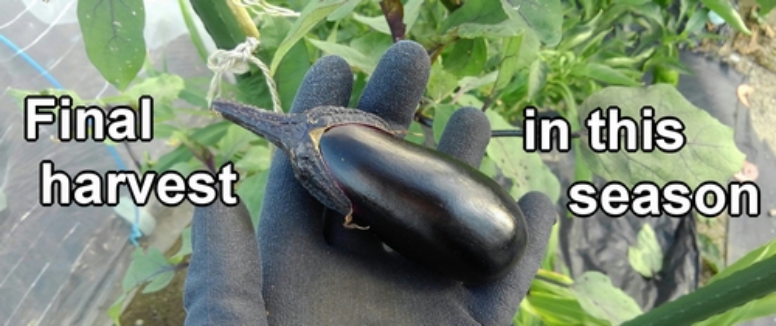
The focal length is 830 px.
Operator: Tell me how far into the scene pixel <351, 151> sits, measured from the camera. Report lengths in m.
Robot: 0.309 metres.
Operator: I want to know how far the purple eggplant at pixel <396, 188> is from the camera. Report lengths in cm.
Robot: 31.2 centimetres.
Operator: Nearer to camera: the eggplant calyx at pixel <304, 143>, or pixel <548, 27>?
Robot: Pixel <548, 27>.
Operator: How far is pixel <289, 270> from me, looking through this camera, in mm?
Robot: 311 millimetres.
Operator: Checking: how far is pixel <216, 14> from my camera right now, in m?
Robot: 0.321 metres.
